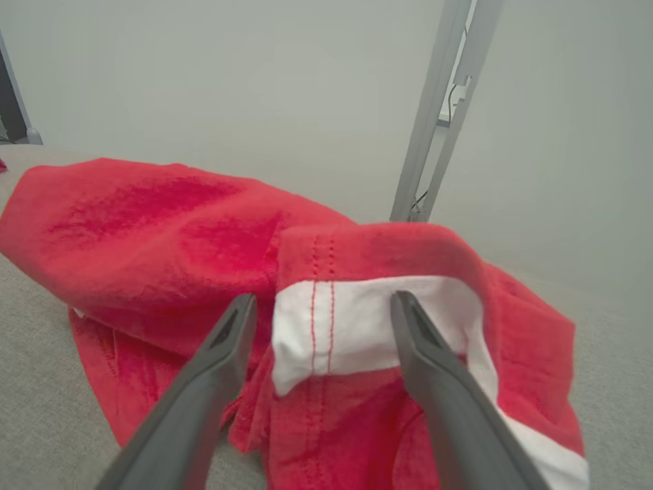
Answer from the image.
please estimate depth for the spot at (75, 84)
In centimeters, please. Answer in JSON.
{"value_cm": 70.9}
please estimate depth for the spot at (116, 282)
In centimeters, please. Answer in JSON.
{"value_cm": 12.6}
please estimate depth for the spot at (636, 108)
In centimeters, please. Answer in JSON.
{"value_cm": 44.3}
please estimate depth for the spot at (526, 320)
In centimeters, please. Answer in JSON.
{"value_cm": 10.6}
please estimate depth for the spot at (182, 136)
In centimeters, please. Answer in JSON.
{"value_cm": 69.0}
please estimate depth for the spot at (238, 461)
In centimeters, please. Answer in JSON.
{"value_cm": 13.8}
